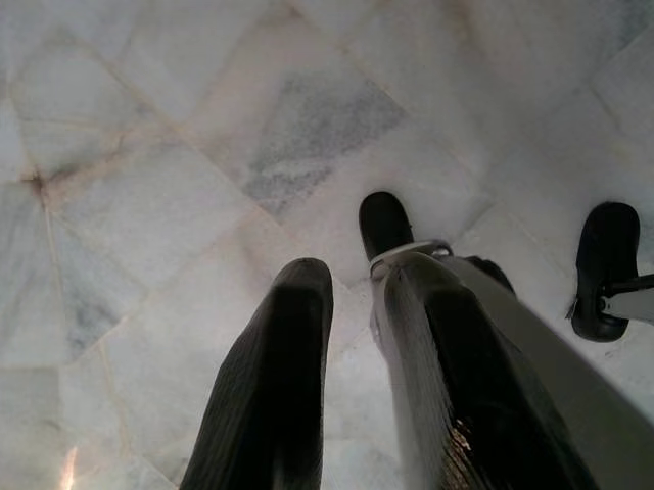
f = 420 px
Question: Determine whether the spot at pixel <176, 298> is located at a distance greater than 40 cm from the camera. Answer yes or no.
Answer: Yes.

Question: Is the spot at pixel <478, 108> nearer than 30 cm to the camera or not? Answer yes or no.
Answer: No.

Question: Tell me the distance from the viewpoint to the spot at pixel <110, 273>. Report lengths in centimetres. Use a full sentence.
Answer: The range from the camera to the spot at pixel <110, 273> is 69.8 cm.

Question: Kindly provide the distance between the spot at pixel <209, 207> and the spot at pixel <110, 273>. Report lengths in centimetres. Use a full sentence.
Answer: The spot at pixel <209, 207> and the spot at pixel <110, 273> are 20.9 cm apart.

